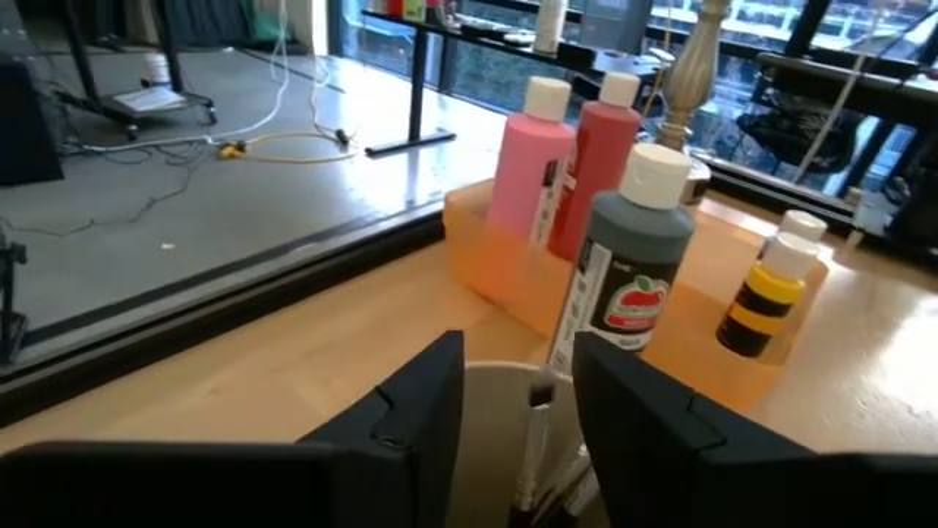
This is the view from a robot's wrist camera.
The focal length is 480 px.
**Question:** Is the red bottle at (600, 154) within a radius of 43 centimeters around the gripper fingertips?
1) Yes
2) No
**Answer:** 1)

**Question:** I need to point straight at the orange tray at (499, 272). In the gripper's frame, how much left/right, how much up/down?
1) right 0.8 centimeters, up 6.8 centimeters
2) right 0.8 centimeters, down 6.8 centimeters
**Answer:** 2)

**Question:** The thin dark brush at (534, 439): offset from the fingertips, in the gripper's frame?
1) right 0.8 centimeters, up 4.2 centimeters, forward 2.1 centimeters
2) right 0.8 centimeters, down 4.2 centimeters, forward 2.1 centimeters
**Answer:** 2)

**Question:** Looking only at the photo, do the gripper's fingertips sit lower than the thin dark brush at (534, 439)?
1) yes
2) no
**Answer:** 2)

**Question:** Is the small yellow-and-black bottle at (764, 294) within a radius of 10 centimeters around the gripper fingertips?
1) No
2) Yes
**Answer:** 1)

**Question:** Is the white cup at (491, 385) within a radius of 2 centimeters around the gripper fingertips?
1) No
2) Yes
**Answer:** 1)

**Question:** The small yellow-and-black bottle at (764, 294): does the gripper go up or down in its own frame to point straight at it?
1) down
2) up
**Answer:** 1)

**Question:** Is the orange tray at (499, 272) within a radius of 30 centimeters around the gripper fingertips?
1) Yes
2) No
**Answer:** 1)

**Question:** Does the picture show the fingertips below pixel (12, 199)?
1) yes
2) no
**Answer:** 1)

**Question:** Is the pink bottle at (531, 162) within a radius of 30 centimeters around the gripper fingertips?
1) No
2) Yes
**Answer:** 2)

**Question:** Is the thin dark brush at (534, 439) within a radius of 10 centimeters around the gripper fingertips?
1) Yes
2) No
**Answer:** 1)

